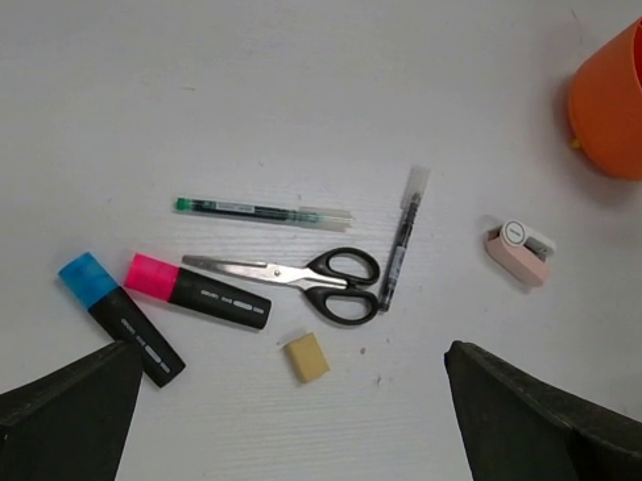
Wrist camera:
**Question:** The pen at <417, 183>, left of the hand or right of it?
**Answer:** Right, that's it.

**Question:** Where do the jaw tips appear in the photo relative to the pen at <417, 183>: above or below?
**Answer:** The jaw tips appear below the pen at <417, 183> in the photo.

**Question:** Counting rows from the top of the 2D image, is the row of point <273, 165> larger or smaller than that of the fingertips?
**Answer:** The row number is smaller for point <273, 165>.

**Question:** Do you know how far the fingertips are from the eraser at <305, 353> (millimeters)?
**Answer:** The fingertips are 239 mm from the eraser at <305, 353>.

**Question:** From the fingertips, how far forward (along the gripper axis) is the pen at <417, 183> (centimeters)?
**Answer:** Something like 28.9 cm.

